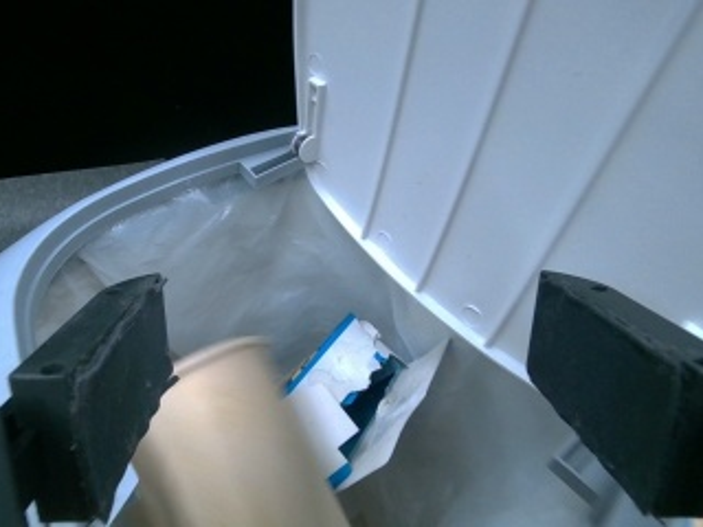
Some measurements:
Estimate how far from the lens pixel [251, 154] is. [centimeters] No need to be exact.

~21 centimeters.

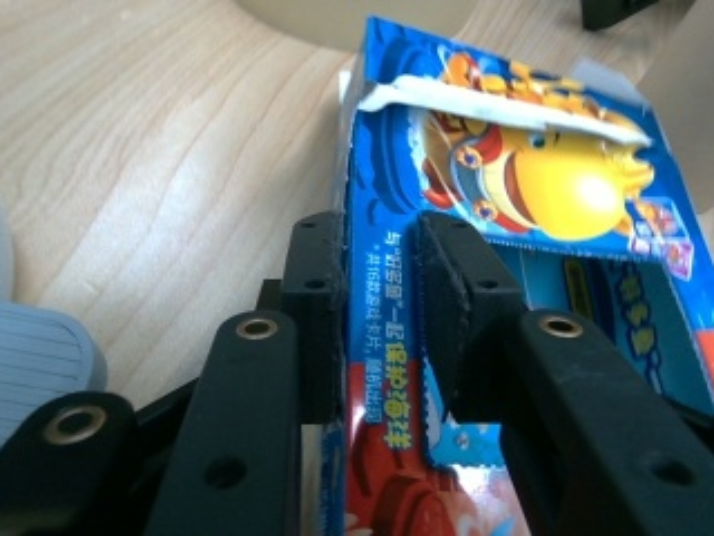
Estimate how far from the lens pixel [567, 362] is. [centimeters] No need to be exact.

~7 centimeters.

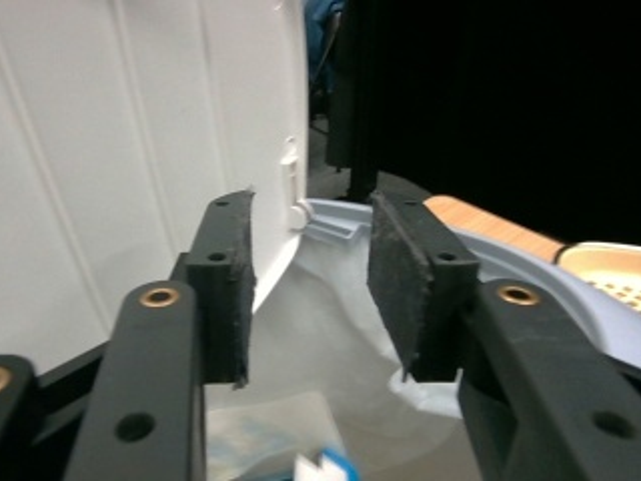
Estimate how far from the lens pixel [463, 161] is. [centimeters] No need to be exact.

~145 centimeters.

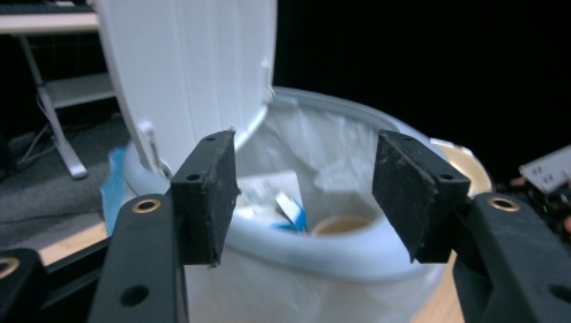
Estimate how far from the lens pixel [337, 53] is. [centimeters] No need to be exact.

~151 centimeters.

